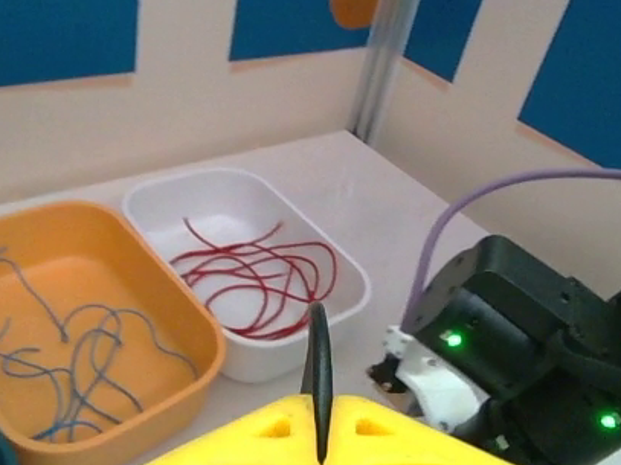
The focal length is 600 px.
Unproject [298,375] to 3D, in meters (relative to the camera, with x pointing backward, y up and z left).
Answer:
(-0.532, -0.125, 0.011)

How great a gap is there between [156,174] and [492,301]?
1.817 ft

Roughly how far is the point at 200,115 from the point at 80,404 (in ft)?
1.342

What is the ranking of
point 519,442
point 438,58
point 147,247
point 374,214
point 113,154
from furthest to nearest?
point 438,58 > point 374,214 > point 113,154 > point 147,247 > point 519,442

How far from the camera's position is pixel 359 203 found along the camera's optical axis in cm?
77.6

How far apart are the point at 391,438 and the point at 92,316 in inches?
19.62

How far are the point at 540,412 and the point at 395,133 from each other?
689 millimetres

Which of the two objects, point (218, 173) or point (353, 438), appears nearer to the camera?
point (353, 438)

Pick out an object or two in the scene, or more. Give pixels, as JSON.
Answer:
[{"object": "black cable", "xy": [318, 375]}]

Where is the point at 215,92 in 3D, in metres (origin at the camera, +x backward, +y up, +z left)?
(-0.752, 0.178, 0.119)

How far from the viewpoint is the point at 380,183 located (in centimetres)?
82.6

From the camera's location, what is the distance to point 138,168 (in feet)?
2.430

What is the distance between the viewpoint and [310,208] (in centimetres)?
74.7

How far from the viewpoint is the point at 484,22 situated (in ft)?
2.566

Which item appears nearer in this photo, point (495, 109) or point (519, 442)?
point (519, 442)

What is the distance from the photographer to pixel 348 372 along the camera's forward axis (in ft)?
1.794

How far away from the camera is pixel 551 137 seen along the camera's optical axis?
29.73 inches

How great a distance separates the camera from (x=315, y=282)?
61.7 centimetres
